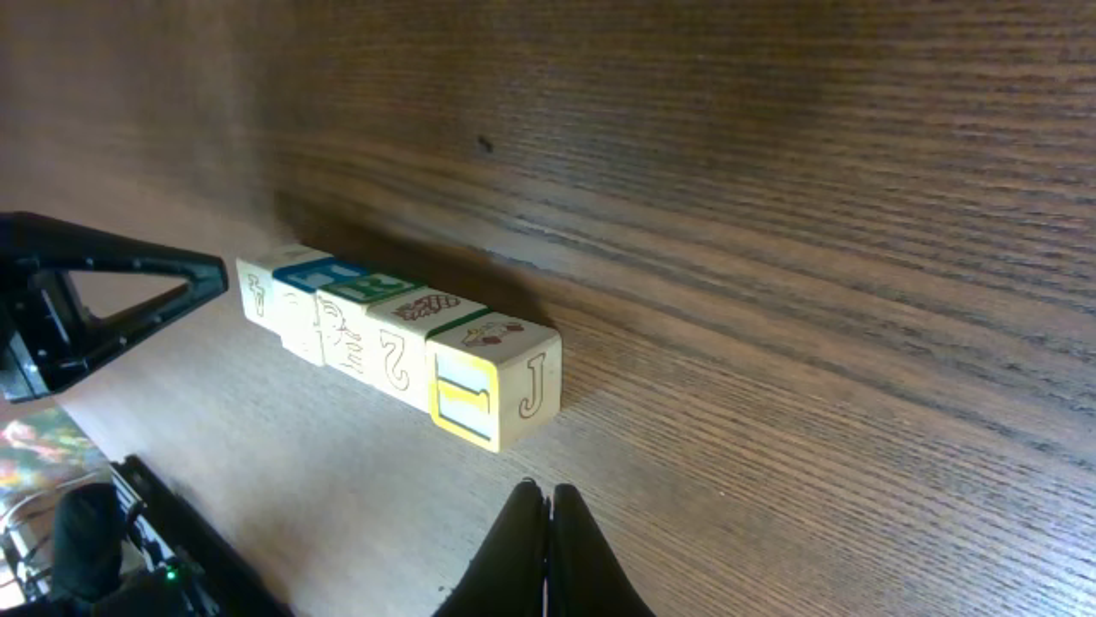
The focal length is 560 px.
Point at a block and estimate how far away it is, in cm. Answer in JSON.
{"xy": [497, 357], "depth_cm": 15.6}
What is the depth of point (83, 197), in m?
0.449
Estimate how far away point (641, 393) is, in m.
0.163
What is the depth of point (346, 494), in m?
0.299
